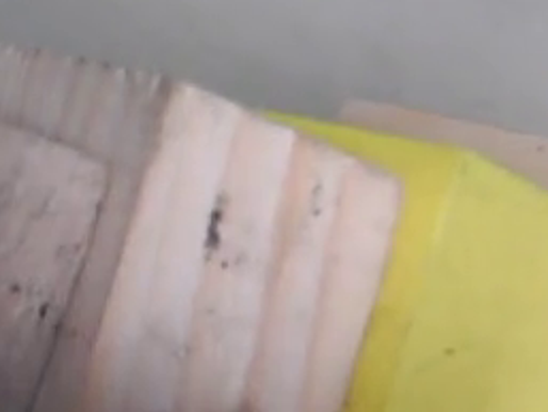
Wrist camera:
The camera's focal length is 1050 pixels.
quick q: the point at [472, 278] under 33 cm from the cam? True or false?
True
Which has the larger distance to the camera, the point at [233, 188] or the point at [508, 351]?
The point at [508, 351]
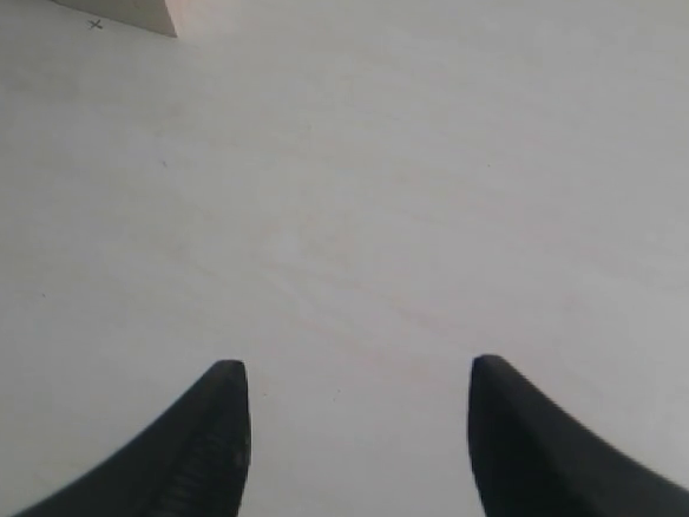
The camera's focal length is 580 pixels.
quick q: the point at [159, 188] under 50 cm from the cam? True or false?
True
